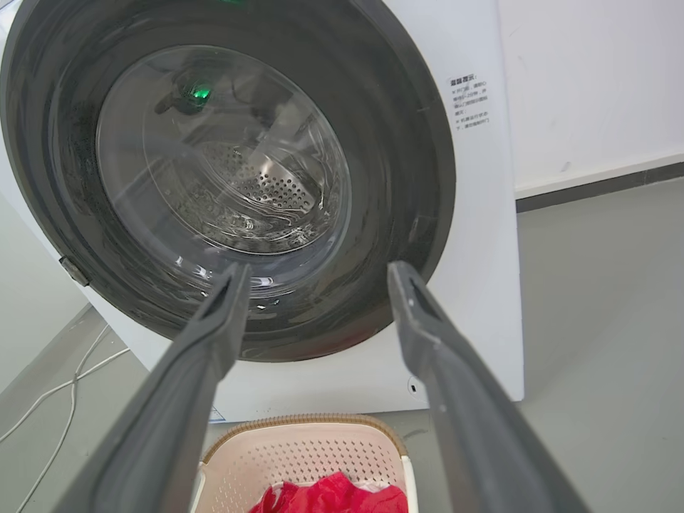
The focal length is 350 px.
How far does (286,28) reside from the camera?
0.941 ft

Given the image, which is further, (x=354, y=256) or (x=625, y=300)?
(x=625, y=300)

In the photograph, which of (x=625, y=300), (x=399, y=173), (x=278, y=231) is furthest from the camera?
(x=625, y=300)

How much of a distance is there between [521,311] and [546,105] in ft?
2.17

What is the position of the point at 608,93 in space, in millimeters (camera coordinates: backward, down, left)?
(-871, -391, -639)

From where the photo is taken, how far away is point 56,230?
42.3 cm

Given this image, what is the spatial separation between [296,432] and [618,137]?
1042 mm

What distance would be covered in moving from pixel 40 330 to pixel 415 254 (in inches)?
54.28

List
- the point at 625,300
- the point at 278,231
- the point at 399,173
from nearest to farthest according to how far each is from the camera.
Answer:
the point at 399,173 < the point at 278,231 < the point at 625,300

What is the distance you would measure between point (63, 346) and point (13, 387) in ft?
0.62

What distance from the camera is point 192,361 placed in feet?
0.26

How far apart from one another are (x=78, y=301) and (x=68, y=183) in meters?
1.15

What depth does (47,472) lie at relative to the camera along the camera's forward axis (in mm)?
789

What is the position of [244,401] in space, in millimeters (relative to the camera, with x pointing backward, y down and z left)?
(-669, 280, 189)

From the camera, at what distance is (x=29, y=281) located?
1.11 m

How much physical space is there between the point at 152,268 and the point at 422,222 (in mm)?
365

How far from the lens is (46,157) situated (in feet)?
1.21

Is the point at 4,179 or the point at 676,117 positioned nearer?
the point at 4,179

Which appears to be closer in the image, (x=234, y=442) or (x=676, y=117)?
(x=234, y=442)

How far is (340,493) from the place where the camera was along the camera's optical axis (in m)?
0.55

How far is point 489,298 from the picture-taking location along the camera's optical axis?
0.47 metres

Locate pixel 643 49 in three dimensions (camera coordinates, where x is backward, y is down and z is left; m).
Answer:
(-0.813, -0.469, -0.683)

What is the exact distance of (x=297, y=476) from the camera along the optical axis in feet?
1.92
